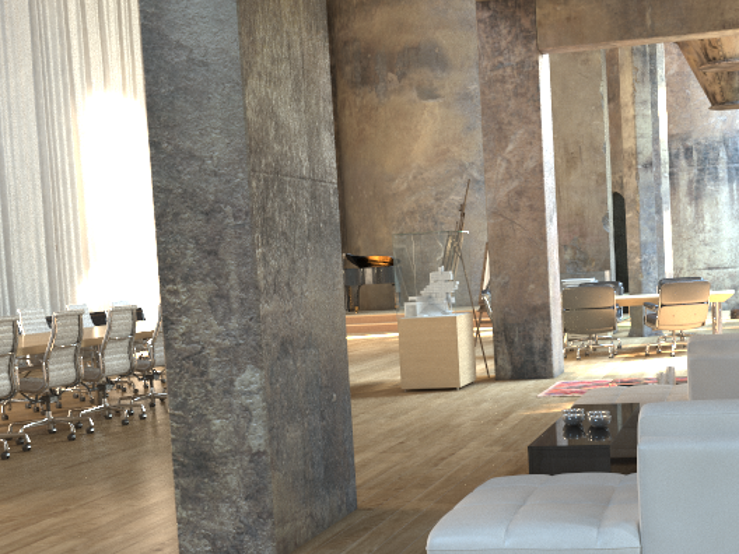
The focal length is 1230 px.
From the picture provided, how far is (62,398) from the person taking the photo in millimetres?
13707

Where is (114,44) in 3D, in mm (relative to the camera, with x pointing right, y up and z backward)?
(-4356, 3968, -21731)

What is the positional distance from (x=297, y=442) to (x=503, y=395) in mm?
5935

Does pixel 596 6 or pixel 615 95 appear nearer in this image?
pixel 596 6

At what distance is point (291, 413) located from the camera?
5.40 m

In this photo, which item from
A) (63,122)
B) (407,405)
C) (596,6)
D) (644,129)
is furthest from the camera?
(63,122)

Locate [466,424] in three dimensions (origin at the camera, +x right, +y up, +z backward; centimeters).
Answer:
(74, -112, -923)

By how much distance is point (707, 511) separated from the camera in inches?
144

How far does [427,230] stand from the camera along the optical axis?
26670mm

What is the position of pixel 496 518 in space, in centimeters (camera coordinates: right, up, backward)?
(42, -79, -397)

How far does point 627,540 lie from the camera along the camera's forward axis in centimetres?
374

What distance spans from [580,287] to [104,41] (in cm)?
1062

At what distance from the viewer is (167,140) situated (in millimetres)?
5220

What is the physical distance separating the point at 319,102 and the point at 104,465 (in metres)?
3.48

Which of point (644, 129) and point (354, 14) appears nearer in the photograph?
point (644, 129)

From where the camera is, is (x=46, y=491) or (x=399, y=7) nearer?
(x=46, y=491)

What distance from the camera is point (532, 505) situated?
410 cm

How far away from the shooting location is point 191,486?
5.23m

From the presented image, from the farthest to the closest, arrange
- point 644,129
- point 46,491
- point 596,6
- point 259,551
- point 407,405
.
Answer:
point 644,129 → point 596,6 → point 407,405 → point 46,491 → point 259,551

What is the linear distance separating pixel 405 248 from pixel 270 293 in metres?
34.1

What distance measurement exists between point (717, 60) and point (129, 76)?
10611 millimetres

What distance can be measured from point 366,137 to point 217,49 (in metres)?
22.5

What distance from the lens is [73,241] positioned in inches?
787
